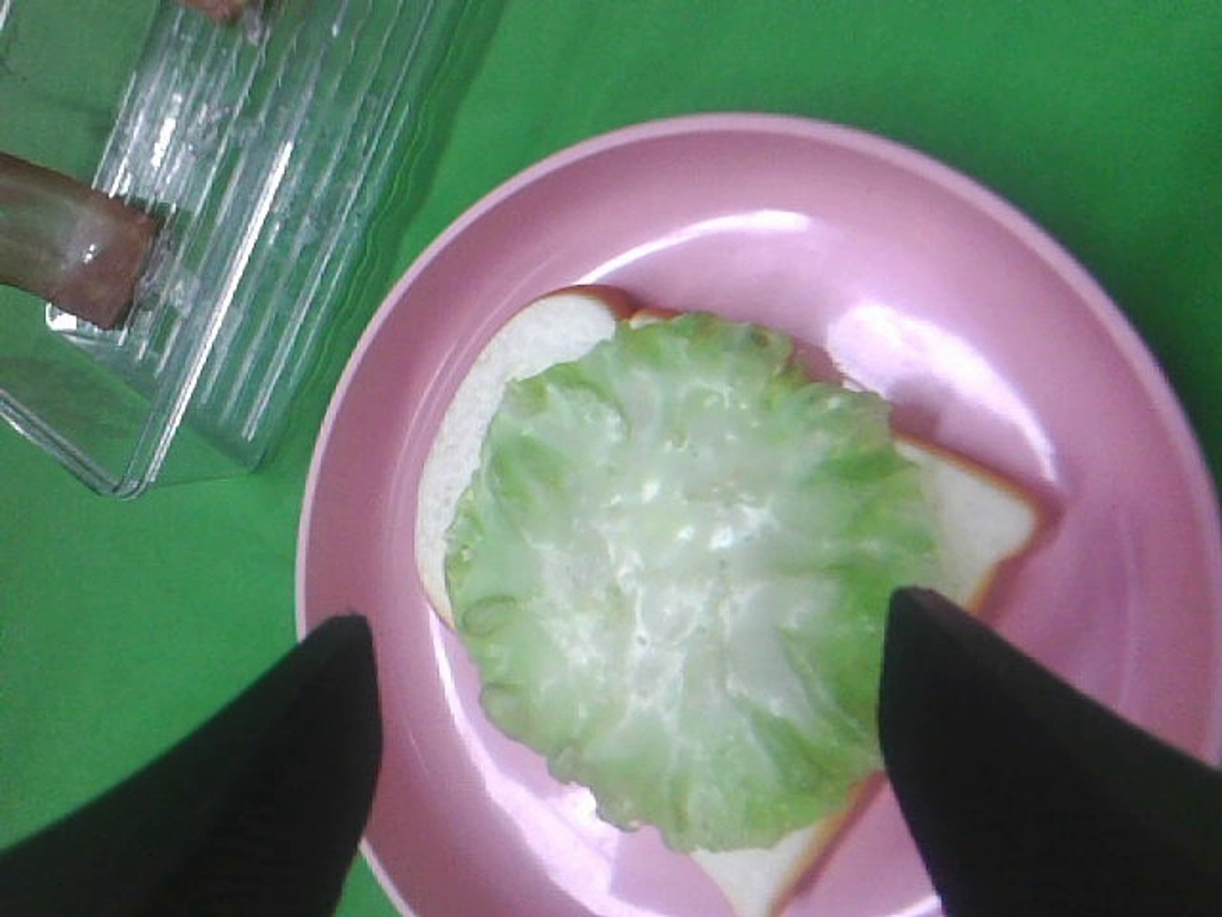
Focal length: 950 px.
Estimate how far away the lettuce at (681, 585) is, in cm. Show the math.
Physical size ≈ 11.9 cm
Edges: (613, 822), (757, 327)
Apparent size = √((757 - 613)² + (822 - 327)²) = 516 px
Distance = focal length · physical size / apparent size = 950 · 11.9 / 516 = 21.9 cm
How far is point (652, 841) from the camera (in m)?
0.236
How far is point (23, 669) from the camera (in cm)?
34.6
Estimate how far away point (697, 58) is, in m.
0.249
